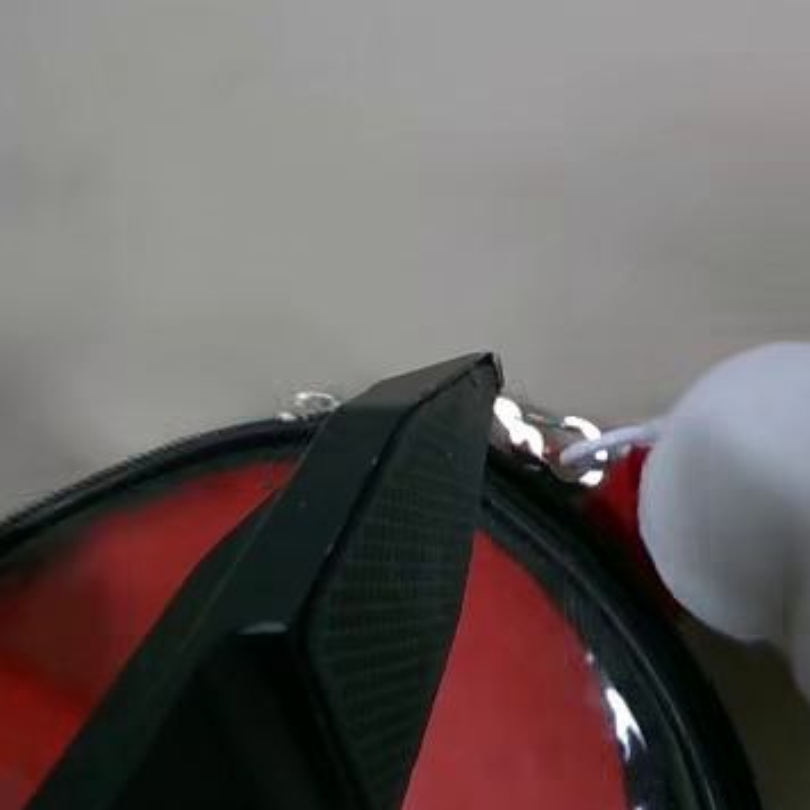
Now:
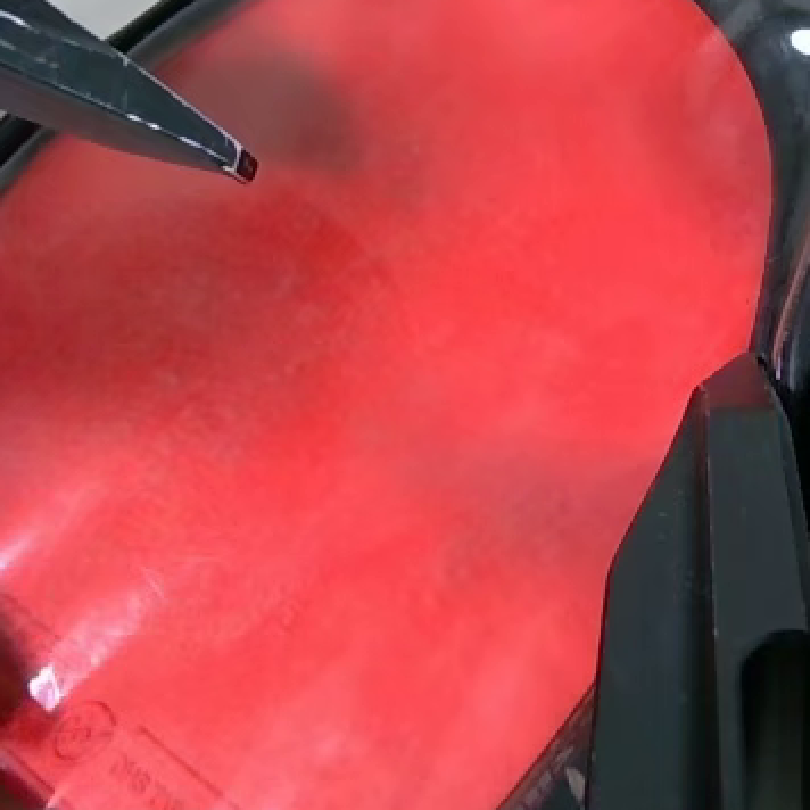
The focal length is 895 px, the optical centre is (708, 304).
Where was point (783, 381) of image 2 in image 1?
on the gripper
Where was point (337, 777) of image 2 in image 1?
out of view
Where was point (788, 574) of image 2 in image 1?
on the gripper
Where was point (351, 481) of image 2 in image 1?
out of view
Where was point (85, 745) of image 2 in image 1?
out of view
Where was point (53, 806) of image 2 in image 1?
out of view
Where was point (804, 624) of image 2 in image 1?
on the gripper
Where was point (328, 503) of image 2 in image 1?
out of view
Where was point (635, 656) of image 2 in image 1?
on the gripper
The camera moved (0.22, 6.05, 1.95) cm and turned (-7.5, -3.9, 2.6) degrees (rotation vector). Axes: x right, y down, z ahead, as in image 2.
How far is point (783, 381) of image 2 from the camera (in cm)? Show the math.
Match in image 1: it moves with the camera, so can't triangulate
Depth ≈ 8.3 cm
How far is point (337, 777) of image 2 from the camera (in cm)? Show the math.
Match in image 1: out of view, so can't triangulate
Depth ≈ 9.7 cm
